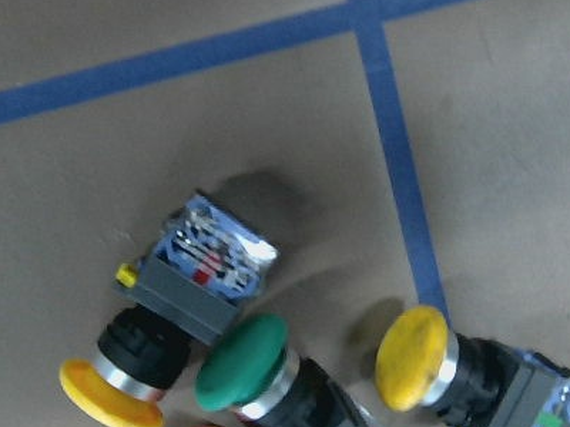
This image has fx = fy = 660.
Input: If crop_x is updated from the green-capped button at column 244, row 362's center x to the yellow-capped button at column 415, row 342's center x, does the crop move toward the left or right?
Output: right
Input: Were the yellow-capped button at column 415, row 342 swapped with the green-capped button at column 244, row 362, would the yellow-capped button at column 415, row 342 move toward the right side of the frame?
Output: no
